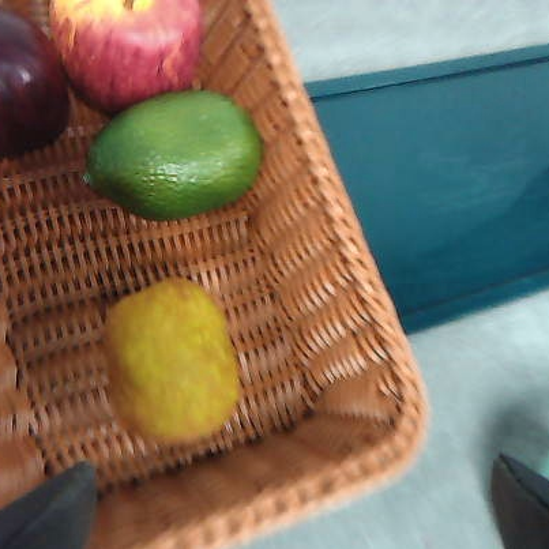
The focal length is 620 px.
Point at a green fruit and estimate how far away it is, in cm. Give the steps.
Position in the image: (173, 153)
Edge pixels: (90, 185), (256, 129)
Size in the image = √((256 - 90)² + (185 - 129)²) = 175 px
Real size ≈ 8.3 cm
Depth = focal length × real size / size in the image = 620 × 8.3 / 175 = 29.4 cm
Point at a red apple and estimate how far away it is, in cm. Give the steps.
Position in the image: (130, 48)
Edge pixels: (61, 56), (198, 56)
Size in the image = 198 - 61 = 137 px
Real size ≈ 6.1 cm
Depth = focal length × real size / size in the image = 620 × 6.1 / 137 = 27.6 cm
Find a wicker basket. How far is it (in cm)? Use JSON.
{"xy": [315, 299], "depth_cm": 30.3}
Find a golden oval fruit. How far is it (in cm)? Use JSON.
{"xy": [170, 357], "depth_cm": 25.2}
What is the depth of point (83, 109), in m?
0.325
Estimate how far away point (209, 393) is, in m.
0.257
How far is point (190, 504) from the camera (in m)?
0.250
